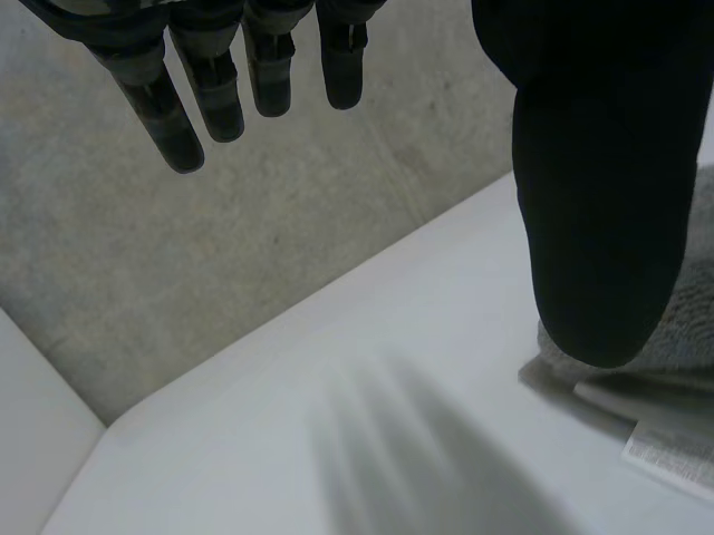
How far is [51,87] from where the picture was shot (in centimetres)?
55.8

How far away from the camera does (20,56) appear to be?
545mm

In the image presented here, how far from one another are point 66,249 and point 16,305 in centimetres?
10.5

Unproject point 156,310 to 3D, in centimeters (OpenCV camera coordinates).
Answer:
(-29.5, 5.7, 63.9)

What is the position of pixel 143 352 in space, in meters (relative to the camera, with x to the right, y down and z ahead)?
(-0.318, 0.121, 0.646)

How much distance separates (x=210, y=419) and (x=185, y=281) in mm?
226

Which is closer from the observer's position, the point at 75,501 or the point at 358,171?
the point at 75,501

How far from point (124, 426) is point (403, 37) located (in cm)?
67.8

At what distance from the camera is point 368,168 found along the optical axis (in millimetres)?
664

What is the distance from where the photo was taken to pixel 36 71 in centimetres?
55.2

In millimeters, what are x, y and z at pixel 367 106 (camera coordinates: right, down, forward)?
(14, -244, 646)

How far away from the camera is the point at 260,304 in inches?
26.33

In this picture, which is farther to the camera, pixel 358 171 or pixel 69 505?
pixel 358 171

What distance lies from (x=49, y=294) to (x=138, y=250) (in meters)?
0.135

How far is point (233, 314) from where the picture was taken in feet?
2.175

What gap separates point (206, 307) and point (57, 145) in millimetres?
290

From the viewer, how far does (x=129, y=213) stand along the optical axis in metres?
0.606

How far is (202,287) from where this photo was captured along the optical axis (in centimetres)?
64.6

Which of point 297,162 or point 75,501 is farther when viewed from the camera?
point 297,162

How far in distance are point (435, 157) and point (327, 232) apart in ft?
0.675

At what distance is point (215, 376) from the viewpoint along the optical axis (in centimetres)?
59.3
